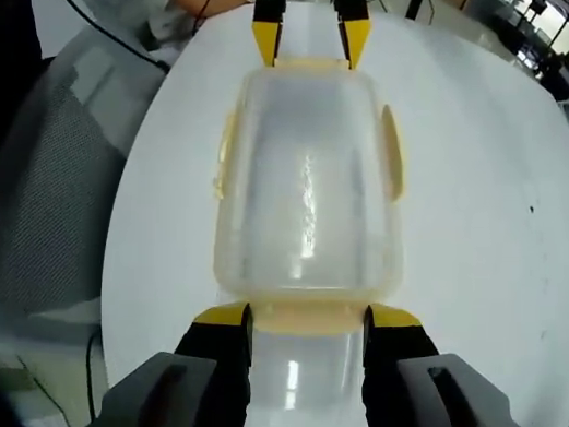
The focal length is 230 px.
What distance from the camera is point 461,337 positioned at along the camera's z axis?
0.551 ft

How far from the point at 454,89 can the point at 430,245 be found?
29.2 centimetres

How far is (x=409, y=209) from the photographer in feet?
0.703

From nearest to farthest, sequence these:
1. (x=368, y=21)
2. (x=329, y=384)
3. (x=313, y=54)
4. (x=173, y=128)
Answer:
(x=368, y=21) < (x=329, y=384) < (x=173, y=128) < (x=313, y=54)

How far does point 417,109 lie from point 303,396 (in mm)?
366

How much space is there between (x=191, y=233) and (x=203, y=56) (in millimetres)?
297

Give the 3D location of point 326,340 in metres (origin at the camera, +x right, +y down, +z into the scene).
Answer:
(0.035, 0.113, 0.182)

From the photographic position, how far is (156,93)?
0.971 feet

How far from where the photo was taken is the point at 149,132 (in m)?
0.259

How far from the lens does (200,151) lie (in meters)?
0.245

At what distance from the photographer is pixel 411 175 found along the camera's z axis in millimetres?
226

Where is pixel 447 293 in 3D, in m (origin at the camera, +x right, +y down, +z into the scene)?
(0.165, 0.085, 0.185)

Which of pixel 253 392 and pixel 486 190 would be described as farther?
pixel 486 190

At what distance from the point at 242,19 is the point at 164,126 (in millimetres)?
302

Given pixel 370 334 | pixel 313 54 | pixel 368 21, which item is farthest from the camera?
pixel 313 54

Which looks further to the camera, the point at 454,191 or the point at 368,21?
the point at 454,191

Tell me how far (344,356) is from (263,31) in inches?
11.12

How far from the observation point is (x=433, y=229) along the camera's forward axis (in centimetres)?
20.6

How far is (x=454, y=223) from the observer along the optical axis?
0.207 metres

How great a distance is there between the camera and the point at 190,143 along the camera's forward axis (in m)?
0.248

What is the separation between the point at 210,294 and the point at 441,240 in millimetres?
238

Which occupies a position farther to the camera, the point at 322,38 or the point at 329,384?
the point at 322,38

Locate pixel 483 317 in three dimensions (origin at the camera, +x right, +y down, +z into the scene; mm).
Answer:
(223, 124, 171)
